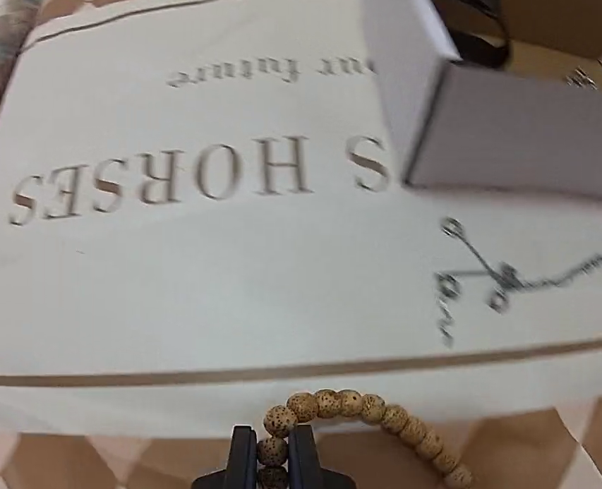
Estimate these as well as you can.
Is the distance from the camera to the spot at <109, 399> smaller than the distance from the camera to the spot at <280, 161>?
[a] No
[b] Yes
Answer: [b]
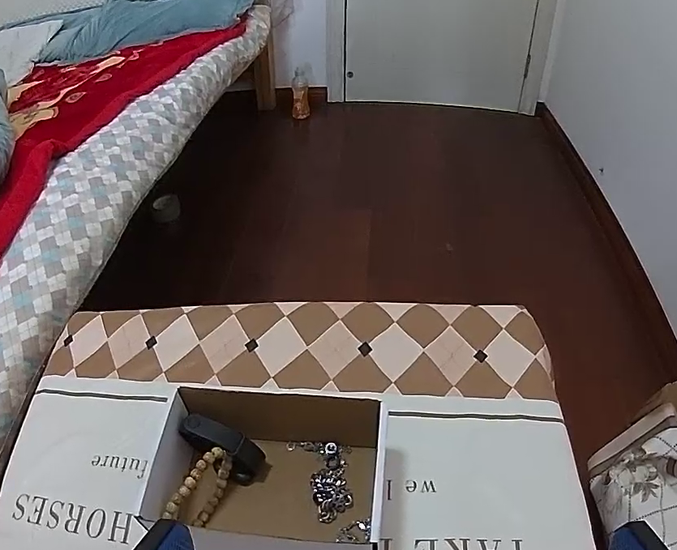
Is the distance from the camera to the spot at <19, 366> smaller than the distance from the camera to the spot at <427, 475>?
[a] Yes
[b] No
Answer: [b]
